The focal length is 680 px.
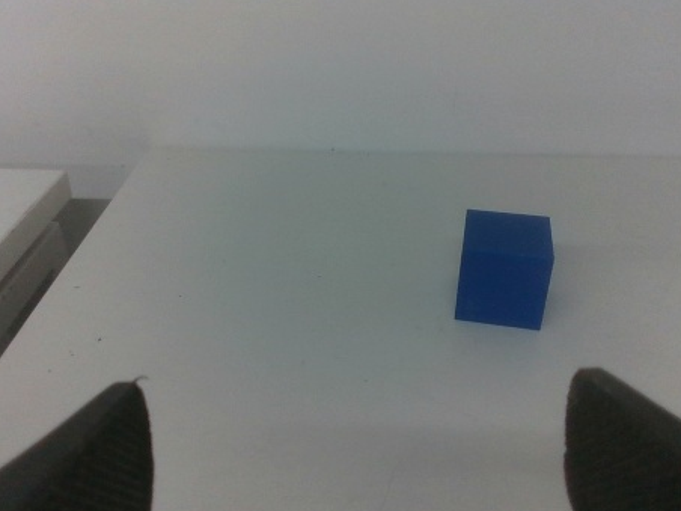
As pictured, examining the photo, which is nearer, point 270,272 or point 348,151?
point 270,272

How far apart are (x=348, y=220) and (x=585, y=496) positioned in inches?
16.17

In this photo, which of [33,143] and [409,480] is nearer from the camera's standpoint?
[409,480]

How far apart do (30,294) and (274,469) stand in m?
0.296

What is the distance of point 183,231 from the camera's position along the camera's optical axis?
50.4 cm

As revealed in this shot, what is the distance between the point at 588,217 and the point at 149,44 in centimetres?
38.8

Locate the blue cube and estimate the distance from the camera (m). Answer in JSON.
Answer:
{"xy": [503, 269], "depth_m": 0.384}

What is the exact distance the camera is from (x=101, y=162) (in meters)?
0.646

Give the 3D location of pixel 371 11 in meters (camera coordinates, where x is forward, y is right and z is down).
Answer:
(0.560, 0.025, -0.200)

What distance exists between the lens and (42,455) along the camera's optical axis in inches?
3.57

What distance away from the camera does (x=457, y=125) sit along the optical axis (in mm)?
607

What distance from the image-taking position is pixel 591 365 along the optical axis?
37.8cm

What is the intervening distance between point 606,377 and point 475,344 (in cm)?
28.4

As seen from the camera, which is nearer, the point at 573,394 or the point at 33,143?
the point at 573,394

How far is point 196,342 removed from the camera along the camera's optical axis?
1.296 feet

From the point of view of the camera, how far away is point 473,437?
334 millimetres

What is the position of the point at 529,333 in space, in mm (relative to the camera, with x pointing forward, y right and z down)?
(401, 111, 46)

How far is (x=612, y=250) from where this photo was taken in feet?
1.569
